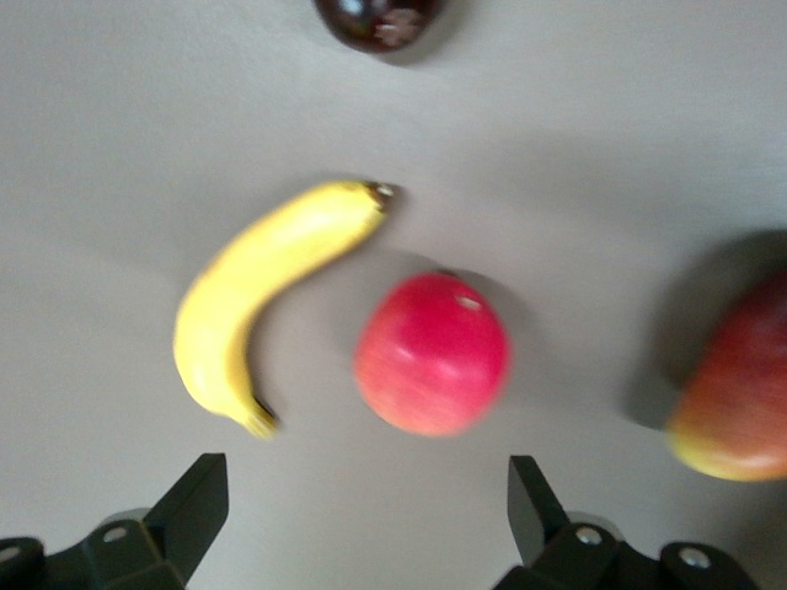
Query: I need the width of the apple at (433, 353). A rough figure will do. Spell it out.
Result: Seven centimetres.
